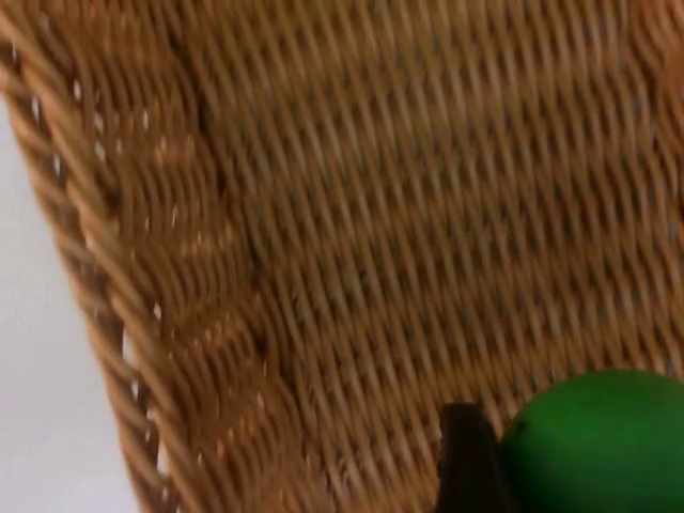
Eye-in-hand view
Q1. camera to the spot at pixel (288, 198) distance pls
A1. The spot at pixel (288, 198) has a depth from the camera of 196 mm.

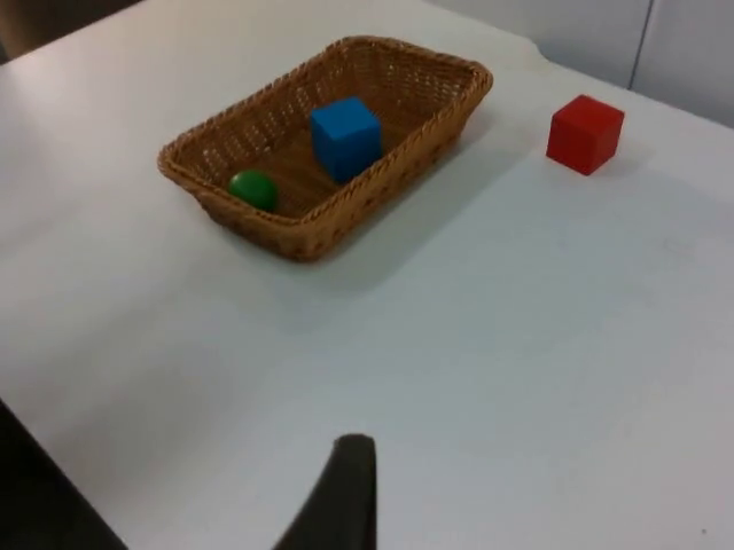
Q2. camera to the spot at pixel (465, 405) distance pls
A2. The spot at pixel (465, 405) has a depth from the camera of 509 mm.

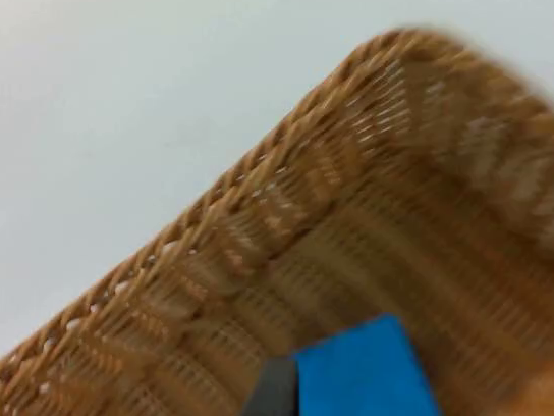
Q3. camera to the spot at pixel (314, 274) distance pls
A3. The spot at pixel (314, 274) has a depth from the camera of 315 mm.

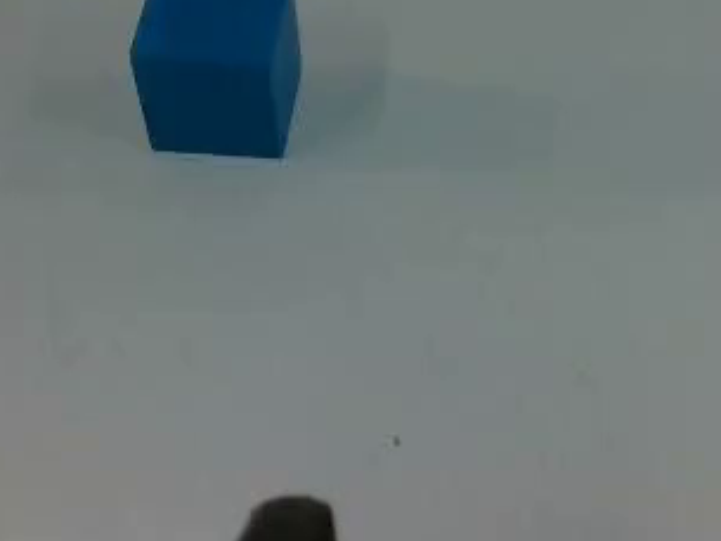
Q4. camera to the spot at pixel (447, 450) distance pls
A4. The spot at pixel (447, 450) has a depth from the camera of 444 mm.

